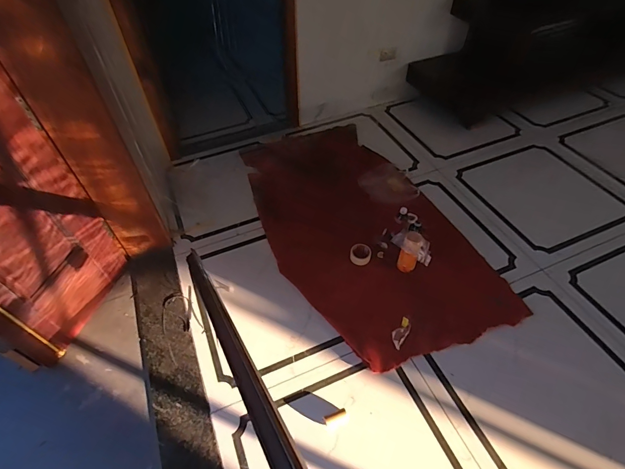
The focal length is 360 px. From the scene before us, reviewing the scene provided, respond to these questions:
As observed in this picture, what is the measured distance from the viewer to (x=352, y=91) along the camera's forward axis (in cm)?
247.6

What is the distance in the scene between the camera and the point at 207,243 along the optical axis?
183.7 centimetres

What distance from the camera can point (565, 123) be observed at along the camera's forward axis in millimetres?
2400

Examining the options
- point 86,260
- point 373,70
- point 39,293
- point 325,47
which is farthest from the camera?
point 373,70

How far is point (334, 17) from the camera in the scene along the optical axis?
210.1 centimetres

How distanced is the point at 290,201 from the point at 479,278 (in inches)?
40.58

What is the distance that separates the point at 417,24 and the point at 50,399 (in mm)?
2752

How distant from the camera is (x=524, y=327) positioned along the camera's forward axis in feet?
5.024

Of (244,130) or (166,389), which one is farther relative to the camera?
(244,130)

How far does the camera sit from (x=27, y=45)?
1041 millimetres

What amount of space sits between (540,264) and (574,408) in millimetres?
614

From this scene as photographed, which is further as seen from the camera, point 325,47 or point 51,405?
point 325,47

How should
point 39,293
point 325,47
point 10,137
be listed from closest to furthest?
1. point 10,137
2. point 39,293
3. point 325,47

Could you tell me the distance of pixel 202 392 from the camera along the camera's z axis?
1.346m

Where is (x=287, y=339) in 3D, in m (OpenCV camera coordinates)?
(-0.110, 0.444, 1.509)

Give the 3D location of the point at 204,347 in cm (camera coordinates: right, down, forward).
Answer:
(-44.8, 46.6, 145.2)

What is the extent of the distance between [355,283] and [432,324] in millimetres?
368

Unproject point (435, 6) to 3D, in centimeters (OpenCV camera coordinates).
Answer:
(76.5, -142.1, 226.3)

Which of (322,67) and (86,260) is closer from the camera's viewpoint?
(86,260)

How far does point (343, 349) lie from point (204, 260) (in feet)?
2.664

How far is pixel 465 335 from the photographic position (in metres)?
1.487

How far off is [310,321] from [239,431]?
19.88 inches

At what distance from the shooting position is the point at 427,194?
77.94 inches
